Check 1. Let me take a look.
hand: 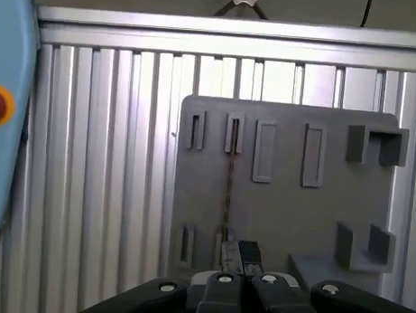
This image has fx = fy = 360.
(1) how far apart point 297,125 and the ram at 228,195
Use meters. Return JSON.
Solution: {"result_m": 0.092}
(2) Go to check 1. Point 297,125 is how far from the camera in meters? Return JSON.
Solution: {"result_m": 0.336}
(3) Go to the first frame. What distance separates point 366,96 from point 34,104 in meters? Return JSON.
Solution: {"result_m": 0.323}
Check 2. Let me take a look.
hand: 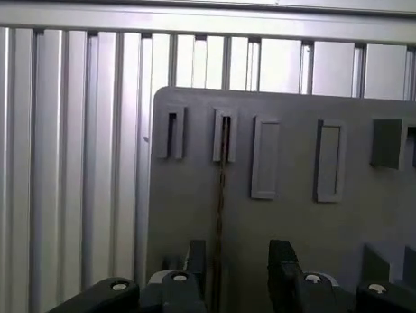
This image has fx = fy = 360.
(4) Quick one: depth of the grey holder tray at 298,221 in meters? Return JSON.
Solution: {"result_m": 0.262}
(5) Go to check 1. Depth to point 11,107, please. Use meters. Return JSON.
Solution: {"result_m": 0.315}
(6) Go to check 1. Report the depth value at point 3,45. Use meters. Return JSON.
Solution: {"result_m": 0.310}
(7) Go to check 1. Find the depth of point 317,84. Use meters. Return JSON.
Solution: {"result_m": 0.341}
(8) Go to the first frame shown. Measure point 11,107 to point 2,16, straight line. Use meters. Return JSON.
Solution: {"result_m": 0.081}
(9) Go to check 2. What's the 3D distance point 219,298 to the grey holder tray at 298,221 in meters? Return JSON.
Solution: {"result_m": 0.079}
